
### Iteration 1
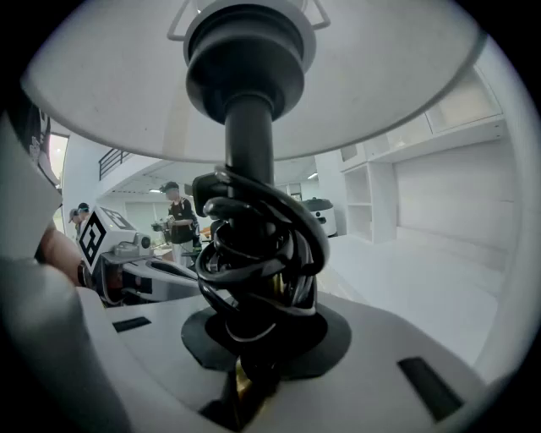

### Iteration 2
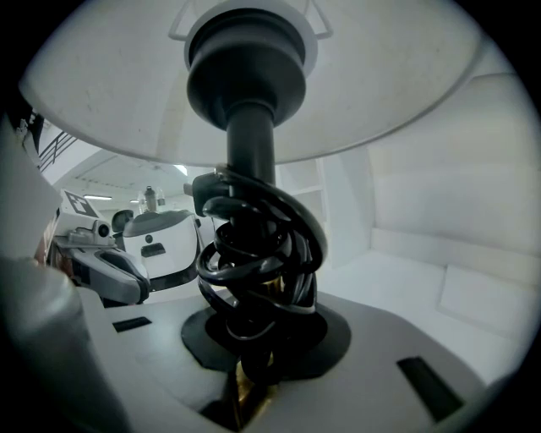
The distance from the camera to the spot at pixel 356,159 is 36.0cm.
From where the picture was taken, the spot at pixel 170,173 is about 262.7cm away.
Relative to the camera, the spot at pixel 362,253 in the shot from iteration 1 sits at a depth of 59.3cm.
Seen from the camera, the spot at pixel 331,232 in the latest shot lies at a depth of 33.5cm.
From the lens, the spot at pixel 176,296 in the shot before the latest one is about 11.0cm away.
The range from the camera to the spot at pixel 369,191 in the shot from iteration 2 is 39.4cm.
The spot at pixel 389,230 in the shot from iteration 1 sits 65.1cm from the camera.
